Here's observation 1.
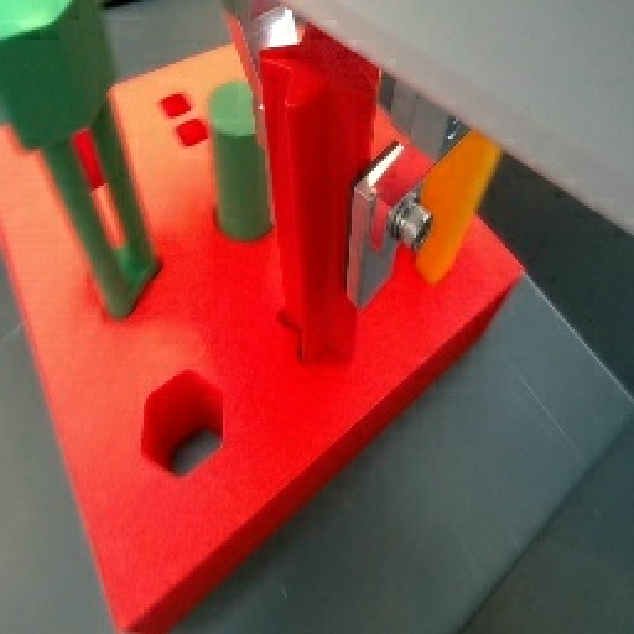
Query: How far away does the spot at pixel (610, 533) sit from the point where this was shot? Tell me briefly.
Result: 7.2 inches, roughly.
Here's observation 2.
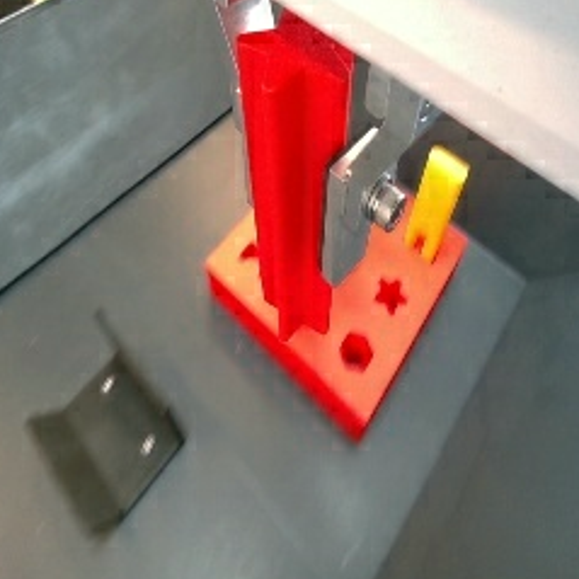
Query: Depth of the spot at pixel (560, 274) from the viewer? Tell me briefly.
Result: Looks like 18.5 inches.
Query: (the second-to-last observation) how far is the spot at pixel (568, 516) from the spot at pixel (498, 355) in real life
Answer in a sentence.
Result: It's about 3.1 inches.
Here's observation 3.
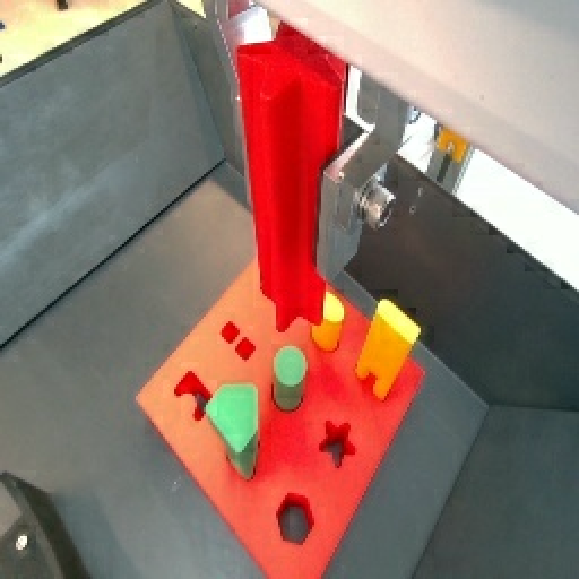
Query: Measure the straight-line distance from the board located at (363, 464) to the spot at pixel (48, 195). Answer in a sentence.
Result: The distance is about 18.7 inches.
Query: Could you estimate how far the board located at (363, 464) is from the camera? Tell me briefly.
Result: About 14.1 inches from the camera.
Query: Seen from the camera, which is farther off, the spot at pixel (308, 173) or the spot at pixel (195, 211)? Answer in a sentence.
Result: That's the spot at pixel (195, 211).
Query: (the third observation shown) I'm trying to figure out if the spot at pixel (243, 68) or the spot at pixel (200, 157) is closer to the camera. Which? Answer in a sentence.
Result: The nearer one is the spot at pixel (243, 68).
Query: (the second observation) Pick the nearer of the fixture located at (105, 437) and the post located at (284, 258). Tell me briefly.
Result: The post, I think.
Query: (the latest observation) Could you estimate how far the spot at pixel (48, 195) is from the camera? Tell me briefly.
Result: Depth: 18.7 inches.
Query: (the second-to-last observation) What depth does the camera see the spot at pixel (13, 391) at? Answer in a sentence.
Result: I'd say 16.9 inches.
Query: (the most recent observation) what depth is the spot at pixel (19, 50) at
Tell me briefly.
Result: Somewhere near 75.9 inches.
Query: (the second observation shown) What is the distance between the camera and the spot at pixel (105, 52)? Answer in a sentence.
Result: The camera is 21.3 inches from the spot at pixel (105, 52).
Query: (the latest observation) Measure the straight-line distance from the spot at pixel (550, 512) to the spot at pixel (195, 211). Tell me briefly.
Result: Close to 20.4 inches.
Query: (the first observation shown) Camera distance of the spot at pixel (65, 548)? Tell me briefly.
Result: Roughly 7.2 inches.
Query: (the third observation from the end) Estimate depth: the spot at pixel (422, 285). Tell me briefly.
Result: About 8.1 inches.
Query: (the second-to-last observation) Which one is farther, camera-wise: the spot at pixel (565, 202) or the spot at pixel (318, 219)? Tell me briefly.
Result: Farther: the spot at pixel (565, 202)
